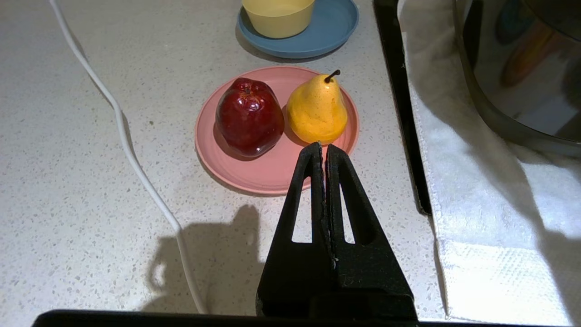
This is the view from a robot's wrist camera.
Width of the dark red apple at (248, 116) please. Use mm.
73 mm
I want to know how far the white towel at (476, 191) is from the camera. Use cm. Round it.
31 cm
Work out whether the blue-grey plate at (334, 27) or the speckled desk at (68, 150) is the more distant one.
The blue-grey plate
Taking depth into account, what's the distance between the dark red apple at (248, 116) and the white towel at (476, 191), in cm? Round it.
25 cm
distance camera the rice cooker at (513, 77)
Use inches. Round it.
11 in
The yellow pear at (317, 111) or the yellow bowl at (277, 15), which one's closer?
The yellow pear
